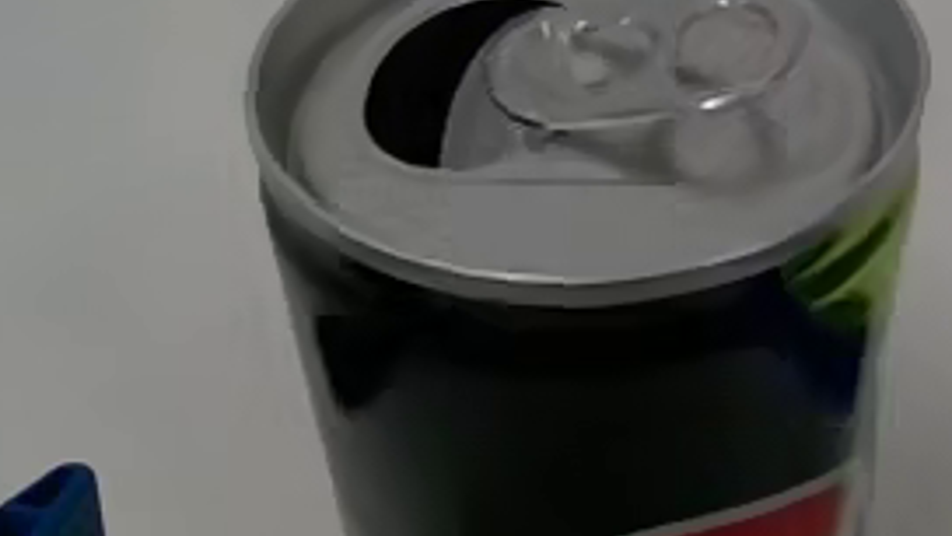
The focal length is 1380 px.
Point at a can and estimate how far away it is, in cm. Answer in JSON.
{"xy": [603, 408], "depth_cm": 9.3}
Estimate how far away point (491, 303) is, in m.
0.090
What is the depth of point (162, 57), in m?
0.296
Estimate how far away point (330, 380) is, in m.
0.105
